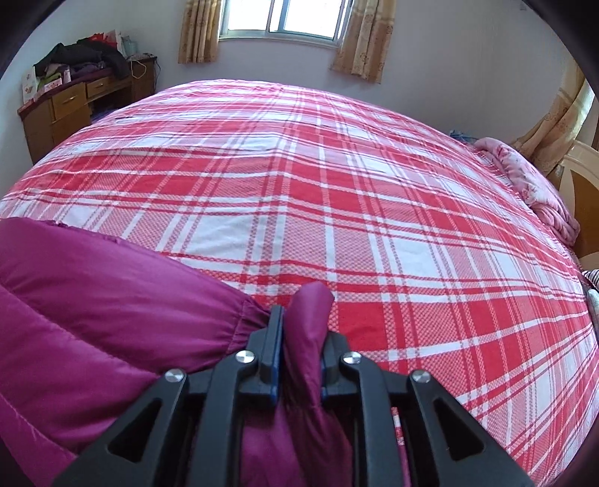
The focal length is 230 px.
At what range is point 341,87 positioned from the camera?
1.368m

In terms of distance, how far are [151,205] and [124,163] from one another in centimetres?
13.1

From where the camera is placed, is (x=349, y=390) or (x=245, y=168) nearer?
(x=349, y=390)

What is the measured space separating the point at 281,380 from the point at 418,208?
258 millimetres

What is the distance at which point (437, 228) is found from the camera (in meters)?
0.237

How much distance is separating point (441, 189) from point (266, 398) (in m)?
0.393

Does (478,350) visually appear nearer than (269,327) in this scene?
No

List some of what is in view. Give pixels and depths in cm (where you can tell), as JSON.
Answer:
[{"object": "curtained window", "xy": [280, 18]}, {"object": "bed", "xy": [337, 180], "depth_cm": 26.1}, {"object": "pink blanket", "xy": [531, 187]}, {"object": "headboard", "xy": [584, 209]}, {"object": "jacket", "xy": [105, 299]}]

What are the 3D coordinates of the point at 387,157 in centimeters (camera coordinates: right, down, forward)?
(16.5, -17.3, 35.9)

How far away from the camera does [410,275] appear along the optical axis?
6.97 inches

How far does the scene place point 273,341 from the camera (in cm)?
9.1

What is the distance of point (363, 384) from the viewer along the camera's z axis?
65 millimetres

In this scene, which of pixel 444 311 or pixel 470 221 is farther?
pixel 470 221

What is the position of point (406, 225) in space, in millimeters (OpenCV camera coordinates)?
(119, -32, 225)

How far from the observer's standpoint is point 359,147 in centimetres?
36.2

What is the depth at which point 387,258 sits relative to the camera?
185 millimetres

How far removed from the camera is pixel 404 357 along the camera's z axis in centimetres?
12.4

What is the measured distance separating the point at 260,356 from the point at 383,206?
0.217m
